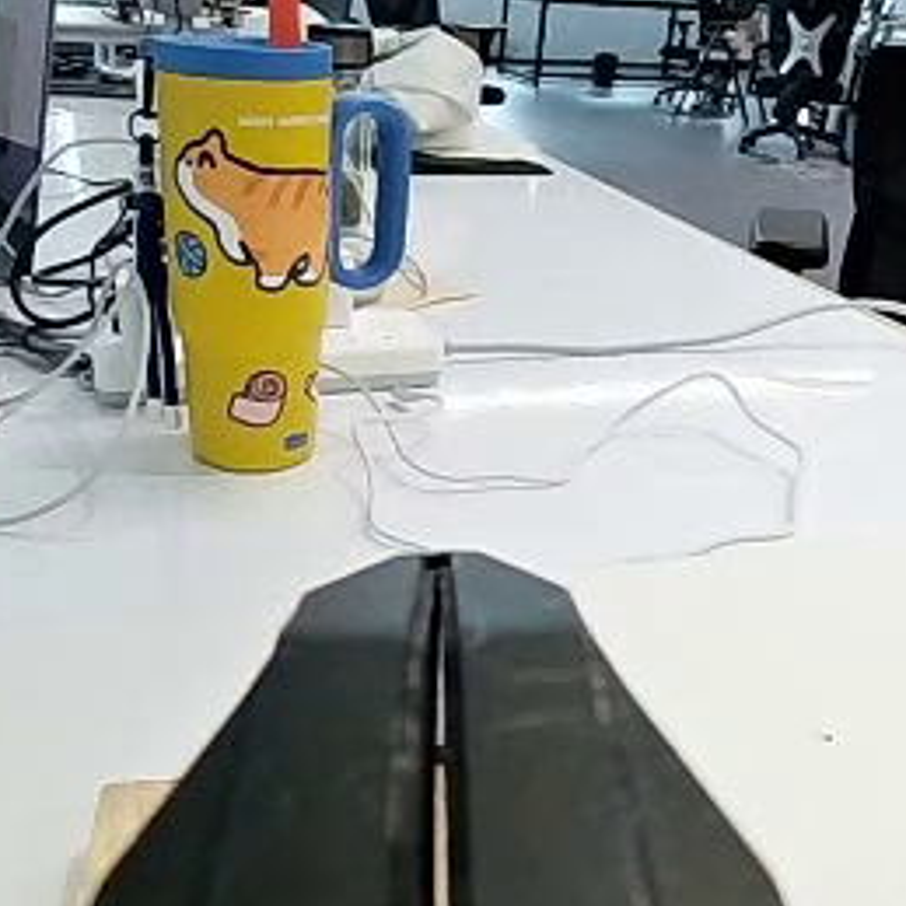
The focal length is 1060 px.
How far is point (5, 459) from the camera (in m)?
0.565
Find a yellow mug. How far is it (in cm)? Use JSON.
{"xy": [250, 113], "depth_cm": 47.9}
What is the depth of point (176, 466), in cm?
56.7
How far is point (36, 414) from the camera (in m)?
0.620
